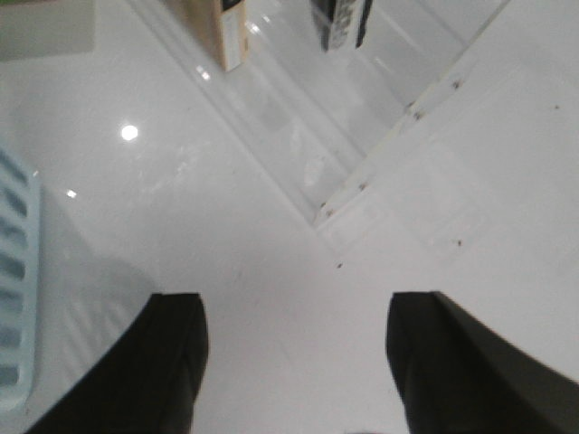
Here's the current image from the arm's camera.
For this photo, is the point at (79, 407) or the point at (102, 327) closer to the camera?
The point at (79, 407).
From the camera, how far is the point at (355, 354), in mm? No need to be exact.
About 296 mm.
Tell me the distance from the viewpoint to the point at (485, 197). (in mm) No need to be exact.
About 335 mm.
